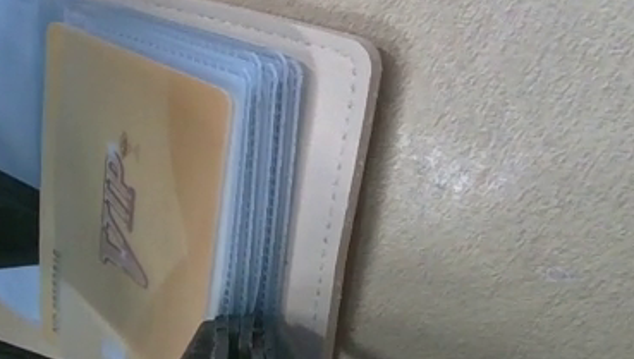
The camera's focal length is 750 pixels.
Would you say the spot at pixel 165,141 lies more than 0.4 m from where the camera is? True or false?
False.
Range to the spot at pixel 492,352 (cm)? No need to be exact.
13 cm.
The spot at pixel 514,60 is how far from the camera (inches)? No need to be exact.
5 in.
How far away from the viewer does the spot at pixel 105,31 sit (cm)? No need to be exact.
15 cm.
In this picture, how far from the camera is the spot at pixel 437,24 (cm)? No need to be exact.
13 cm.
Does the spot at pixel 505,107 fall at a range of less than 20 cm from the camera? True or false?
True.
